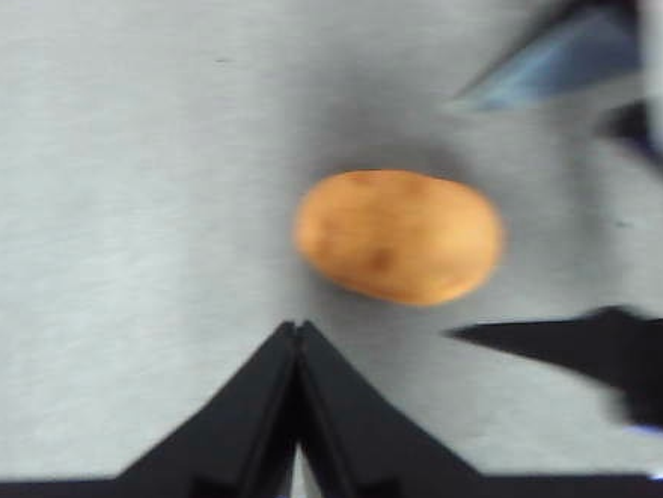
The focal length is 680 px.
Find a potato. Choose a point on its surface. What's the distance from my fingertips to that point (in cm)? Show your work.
Where the fingertips would meet: at (301, 370), depth ≈ 12.3 cm
Potato: at (400, 236), depth ≈ 30.1 cm
Ahead = object depth − fingertip depth = 30.1 − 12.3 = 17.8 cm
Right of the fingertips ≈ 4.5 cm
Down from the fingertips ≈ -1.6 cm
Straight-line distance = √(ahead² + right² + down²) = √(17.8² + 4.5² + (-1.6)²) = 18.4 cm
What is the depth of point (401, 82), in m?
0.381
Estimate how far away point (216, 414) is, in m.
0.094
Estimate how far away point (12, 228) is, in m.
0.400
